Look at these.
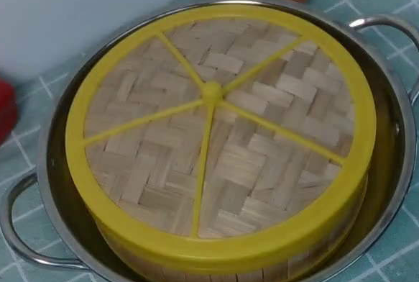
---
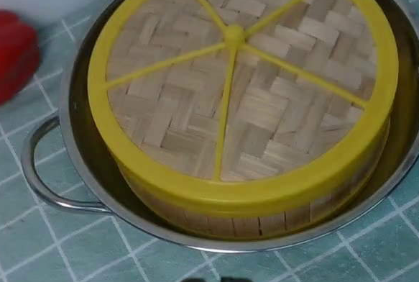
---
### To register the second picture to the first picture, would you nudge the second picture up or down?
down

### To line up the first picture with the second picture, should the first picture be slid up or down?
up

